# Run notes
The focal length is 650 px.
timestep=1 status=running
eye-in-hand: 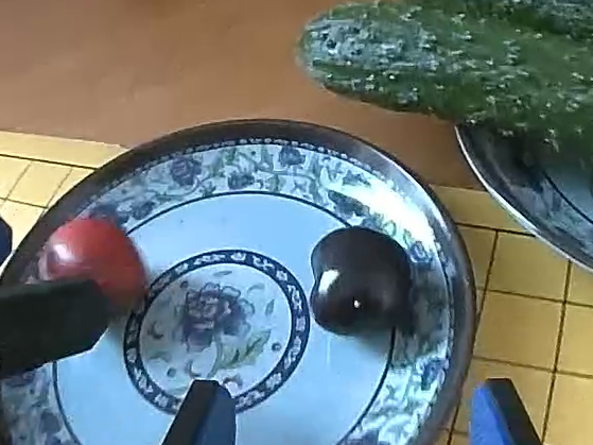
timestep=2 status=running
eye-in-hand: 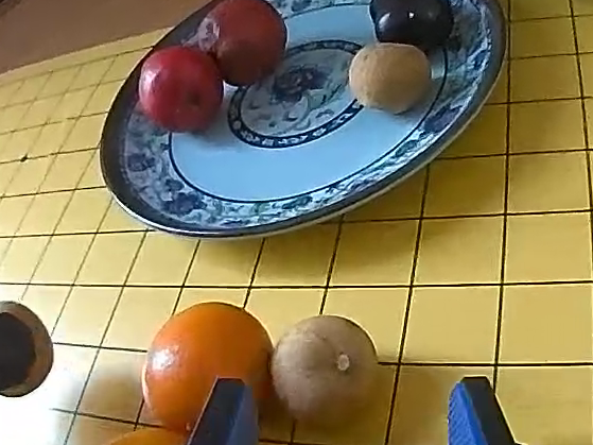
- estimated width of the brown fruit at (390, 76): 1.0 in
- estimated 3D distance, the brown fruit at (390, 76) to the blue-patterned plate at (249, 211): 2.3 in
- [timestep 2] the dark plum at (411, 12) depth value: 8.0 in
